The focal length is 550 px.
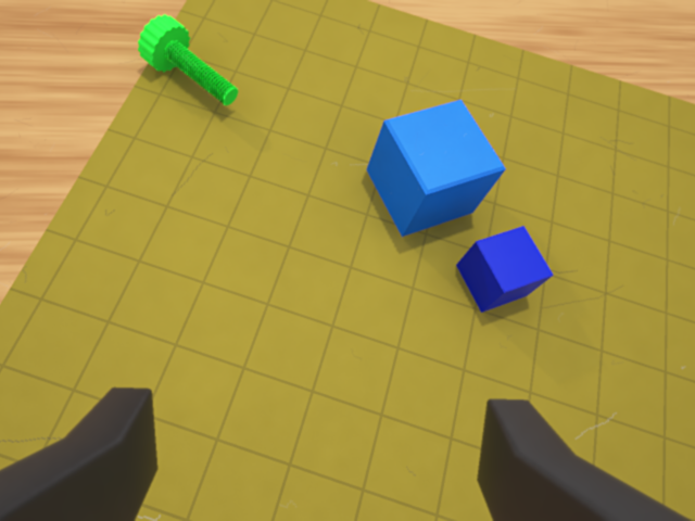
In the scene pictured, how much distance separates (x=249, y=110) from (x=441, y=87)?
122 mm

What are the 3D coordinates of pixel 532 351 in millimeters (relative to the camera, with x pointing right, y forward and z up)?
(92, 283, -45)

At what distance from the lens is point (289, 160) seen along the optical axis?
1.008 feet

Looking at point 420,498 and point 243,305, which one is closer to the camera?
point 420,498

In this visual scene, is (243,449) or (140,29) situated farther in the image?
(140,29)

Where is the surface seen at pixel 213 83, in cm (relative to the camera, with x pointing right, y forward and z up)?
(-7.4, 29.8, 9.7)

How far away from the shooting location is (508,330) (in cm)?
28.6

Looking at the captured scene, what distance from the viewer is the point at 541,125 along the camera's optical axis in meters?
0.35

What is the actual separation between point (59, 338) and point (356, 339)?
5.45 inches

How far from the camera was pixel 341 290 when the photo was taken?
279 mm

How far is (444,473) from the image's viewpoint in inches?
9.84

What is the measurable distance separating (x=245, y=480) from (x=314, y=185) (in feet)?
0.51

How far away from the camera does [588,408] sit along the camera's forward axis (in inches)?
10.85

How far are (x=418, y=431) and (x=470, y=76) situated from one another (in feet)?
0.74

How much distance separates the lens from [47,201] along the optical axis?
0.27 meters

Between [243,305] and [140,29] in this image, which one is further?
[140,29]

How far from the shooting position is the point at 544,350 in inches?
11.22
